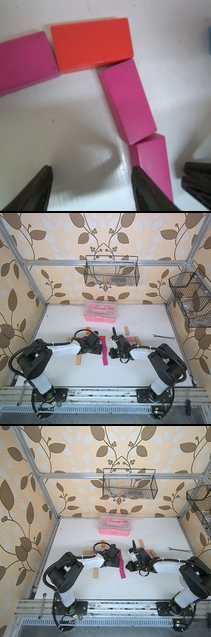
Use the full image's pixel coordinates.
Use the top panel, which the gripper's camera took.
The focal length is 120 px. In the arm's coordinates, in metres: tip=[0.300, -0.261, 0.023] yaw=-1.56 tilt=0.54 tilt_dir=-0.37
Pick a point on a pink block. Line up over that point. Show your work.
Pink block: pixel (152, 164)
Spot straight below the gripper: (90, 166)
Gap right in the picture ≈ 0.050 m
Gap up in the picture ≈ 0.003 m
Picture right, in the arm's axes = (cos(yaw), sin(yaw)) = (cos(-1.56), sin(-1.56)) = (0.011, -1.000)
Picture up, in the arm's axes = (-sin(yaw), cos(yaw)) = (1.000, 0.011)
Move = gap right × picture right + gap up × picture up = 0.050 × (0.011, -1.000) + 0.003 × (1.000, 0.011) = (0.004, -0.050) m
Target = tip + move = (0.300, -0.261) + (0.004, -0.050) = (0.304, -0.311) m
Distance to move = √(0.004² + (-0.050)²) = 0.050 m
Already lined up (within 0.02 m)? 0.050 ≥ 0.02, so no
